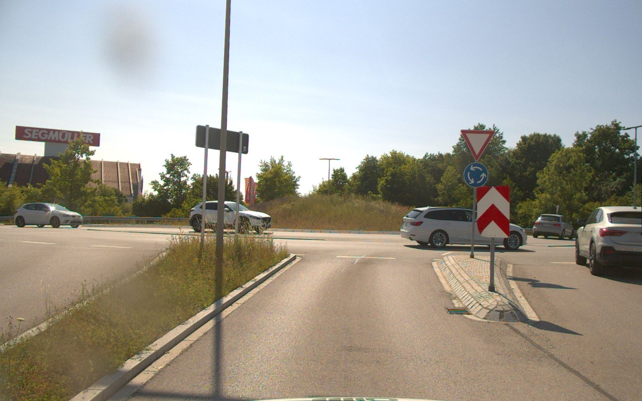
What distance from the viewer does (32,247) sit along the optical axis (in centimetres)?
1597

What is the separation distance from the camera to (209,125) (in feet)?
43.2

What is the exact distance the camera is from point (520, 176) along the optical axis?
2979 inches

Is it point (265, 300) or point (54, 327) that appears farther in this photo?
point (265, 300)

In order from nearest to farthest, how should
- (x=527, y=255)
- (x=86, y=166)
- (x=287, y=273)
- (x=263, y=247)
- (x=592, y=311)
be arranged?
(x=592, y=311) → (x=287, y=273) → (x=263, y=247) → (x=527, y=255) → (x=86, y=166)

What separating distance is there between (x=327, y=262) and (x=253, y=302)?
5.42 metres

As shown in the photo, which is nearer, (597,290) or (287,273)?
(597,290)

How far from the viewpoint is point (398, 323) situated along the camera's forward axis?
6682 mm

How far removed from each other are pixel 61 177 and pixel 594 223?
5783 centimetres

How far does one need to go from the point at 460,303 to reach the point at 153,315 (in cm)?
452

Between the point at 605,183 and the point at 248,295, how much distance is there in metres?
68.9

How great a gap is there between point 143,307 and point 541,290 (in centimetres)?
665

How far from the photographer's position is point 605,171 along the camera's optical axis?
72.2m

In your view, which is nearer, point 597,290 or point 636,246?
point 597,290

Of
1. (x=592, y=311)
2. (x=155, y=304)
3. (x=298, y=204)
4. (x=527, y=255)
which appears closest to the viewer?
(x=155, y=304)

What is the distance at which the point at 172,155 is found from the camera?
74405 mm

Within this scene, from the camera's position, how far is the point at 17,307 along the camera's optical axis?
24.1 ft

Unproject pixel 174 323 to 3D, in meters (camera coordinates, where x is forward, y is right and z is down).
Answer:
(6.19, -1.74, 1.38)

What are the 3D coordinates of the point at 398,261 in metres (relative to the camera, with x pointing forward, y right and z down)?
(14.02, 1.86, 1.58)

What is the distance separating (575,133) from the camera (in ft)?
244

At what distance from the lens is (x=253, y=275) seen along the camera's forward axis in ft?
32.2

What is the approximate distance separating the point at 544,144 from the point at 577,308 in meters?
74.9

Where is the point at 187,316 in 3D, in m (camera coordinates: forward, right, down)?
(6.48, -1.66, 1.37)
